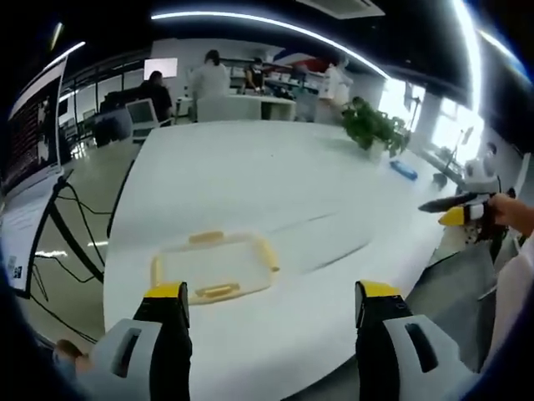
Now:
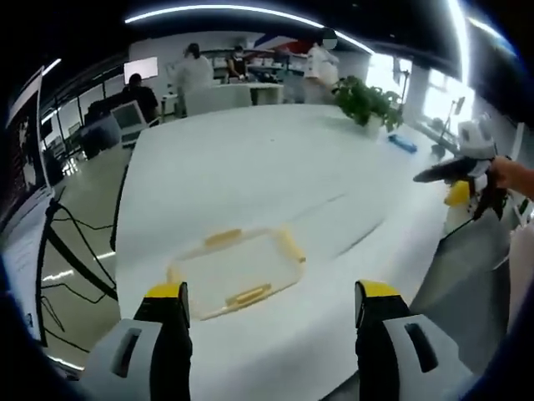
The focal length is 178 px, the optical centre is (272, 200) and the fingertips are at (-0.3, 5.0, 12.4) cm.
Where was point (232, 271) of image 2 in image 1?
[209, 269]
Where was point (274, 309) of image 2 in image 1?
[240, 309]
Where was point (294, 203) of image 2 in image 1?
[280, 216]
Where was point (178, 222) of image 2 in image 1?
[171, 219]
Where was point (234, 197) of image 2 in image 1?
[226, 203]
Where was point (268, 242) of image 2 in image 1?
[246, 248]
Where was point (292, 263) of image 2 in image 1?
[265, 271]
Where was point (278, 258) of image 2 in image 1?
[253, 264]
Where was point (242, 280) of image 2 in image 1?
[216, 278]
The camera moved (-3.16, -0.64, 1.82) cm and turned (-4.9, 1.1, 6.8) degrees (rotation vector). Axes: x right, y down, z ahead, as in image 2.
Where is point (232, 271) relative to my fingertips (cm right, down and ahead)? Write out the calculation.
Match in image 1: (209, 269)
Lens distortion: too large to triangulate
Estimated depth ≈ 23.8 cm
Right of the camera ≈ -5.8 cm
Down from the camera ≈ 10.4 cm
Offset = (right, down, depth) - fingertips = (-5.8, 10.4, 23.8) - (-0.3, 5.0, 12.4) = (-5.5, 5.4, 11.4) cm
Between the fingers? no
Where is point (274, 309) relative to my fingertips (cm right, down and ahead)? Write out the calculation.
Match in image 1: (240, 309)
Lens distortion: too large to triangulate
Estimated depth ≈ 20.0 cm
Right of the camera ≈ 0.2 cm
Down from the camera ≈ 14.3 cm
Offset = (right, down, depth) - fingertips = (0.2, 14.3, 20.0) - (-0.3, 5.0, 12.4) = (0.5, 9.3, 7.6) cm
Between the fingers? no
